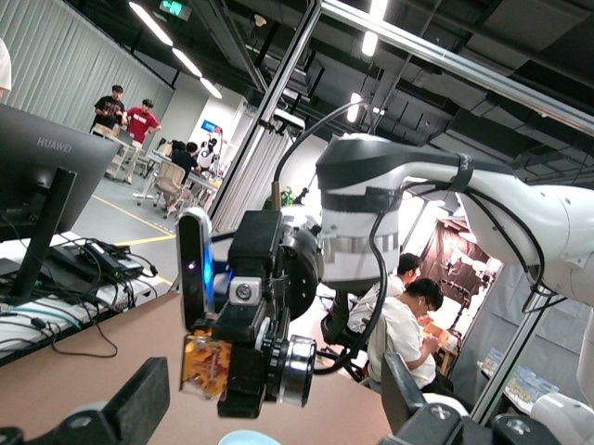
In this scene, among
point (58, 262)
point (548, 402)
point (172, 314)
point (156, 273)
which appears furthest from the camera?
point (156, 273)

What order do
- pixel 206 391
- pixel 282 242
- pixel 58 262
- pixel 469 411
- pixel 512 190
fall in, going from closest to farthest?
pixel 206 391, pixel 282 242, pixel 512 190, pixel 58 262, pixel 469 411

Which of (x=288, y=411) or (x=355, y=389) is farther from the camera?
(x=355, y=389)

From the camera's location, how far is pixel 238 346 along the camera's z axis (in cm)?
22.3

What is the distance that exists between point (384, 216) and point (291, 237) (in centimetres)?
10.5

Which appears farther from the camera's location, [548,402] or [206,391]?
[548,402]

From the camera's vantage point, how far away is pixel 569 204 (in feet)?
1.388

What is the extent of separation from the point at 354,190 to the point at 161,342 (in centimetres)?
83.6

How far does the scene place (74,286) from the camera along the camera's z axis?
39.32 inches

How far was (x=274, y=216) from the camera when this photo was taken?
0.311 meters

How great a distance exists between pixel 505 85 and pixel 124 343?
1472 mm

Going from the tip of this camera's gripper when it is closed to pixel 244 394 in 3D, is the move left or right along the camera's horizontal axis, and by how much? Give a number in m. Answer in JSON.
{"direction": "left", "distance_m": 0.024}

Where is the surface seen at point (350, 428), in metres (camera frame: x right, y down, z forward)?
(0.132, 0.531, 0.937)

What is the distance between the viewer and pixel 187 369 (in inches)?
9.27

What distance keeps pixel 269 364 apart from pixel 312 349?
0.116 feet

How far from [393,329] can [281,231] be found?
1677 mm

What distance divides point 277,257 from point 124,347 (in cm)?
76.9

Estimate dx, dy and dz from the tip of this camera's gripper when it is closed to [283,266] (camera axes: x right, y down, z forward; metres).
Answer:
(-0.004, -0.027, 0.155)

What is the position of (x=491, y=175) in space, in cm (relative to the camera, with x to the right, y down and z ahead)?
(21.9, -5.8, 40.9)

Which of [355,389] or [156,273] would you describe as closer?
[355,389]

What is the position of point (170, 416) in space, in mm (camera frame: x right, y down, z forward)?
(-248, 365, 684)

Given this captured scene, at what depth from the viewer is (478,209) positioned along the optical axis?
438 millimetres

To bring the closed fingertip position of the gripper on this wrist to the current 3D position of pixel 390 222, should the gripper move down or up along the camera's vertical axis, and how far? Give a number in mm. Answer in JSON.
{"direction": "up", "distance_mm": 66}

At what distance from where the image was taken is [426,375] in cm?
187.2

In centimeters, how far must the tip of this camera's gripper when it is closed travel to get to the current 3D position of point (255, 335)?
6.3

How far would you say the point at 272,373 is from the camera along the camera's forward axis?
0.231 meters

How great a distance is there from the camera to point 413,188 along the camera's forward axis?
17.06 inches
